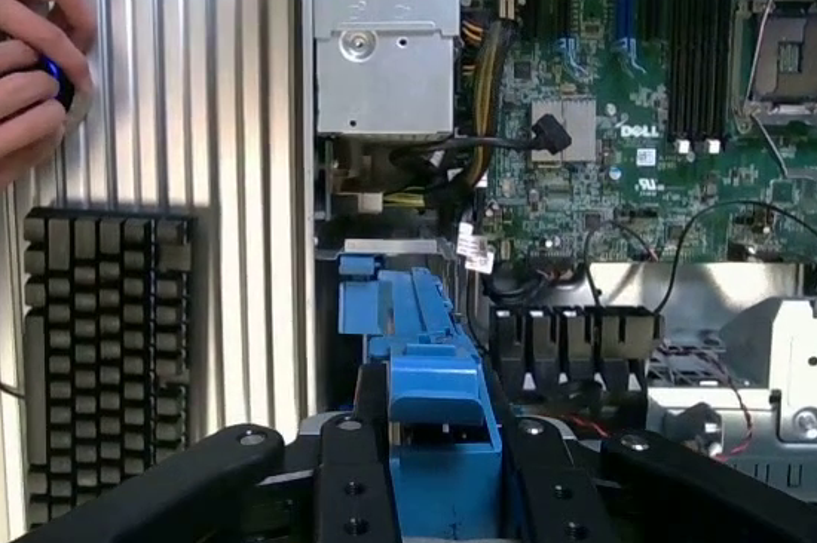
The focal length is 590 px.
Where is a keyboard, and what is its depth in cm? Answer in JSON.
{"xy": [110, 273], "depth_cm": 41.3}
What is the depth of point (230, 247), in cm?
44.5
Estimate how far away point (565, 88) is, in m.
0.407
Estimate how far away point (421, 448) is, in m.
0.108
